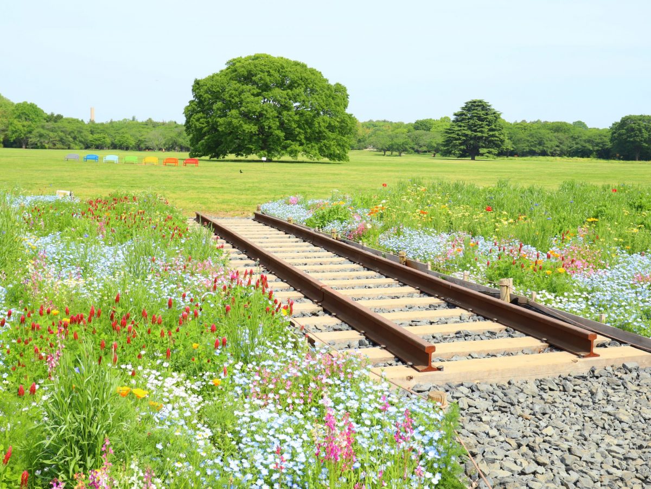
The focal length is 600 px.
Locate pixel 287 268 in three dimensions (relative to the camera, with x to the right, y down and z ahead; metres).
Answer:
(-0.52, 0.33, 8.21)

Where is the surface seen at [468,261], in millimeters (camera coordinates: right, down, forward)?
(2095, 243, 8773)

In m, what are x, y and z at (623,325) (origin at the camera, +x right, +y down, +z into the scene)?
(3.03, 0.83, 6.09)

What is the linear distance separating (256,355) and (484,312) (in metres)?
2.96

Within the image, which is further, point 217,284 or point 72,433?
point 217,284

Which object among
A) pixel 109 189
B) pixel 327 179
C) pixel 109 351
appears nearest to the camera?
pixel 109 351

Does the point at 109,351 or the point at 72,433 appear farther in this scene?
the point at 109,351

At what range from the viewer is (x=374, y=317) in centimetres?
573

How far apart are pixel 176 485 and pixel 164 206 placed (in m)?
10.9

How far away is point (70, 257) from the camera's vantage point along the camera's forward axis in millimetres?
8008

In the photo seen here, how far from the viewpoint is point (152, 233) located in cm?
921

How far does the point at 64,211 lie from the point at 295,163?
162 ft

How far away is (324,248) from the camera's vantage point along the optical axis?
36.2ft

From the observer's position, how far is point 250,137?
65125 millimetres

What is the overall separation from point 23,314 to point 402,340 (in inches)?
127

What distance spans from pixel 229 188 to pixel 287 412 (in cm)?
2294

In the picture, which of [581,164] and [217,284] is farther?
[581,164]

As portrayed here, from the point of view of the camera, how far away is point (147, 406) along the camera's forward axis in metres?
3.55

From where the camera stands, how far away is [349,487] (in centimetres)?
300

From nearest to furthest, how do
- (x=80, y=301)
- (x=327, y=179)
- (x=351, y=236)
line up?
1. (x=80, y=301)
2. (x=351, y=236)
3. (x=327, y=179)

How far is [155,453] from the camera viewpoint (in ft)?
10.4

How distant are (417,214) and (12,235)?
7.46 meters

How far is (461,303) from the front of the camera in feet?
23.1
